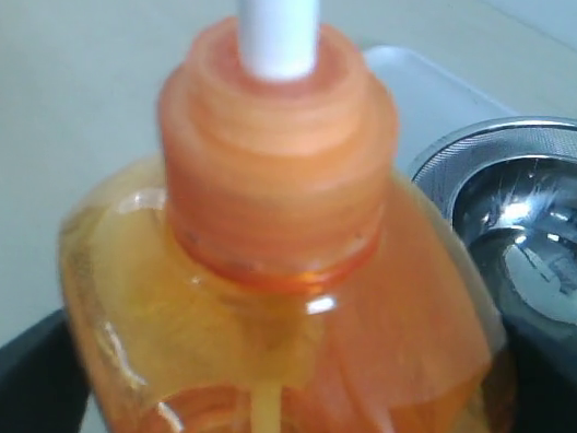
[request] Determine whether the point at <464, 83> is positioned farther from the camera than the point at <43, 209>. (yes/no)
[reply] yes
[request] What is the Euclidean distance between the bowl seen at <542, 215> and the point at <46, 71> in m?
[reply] 0.412 m
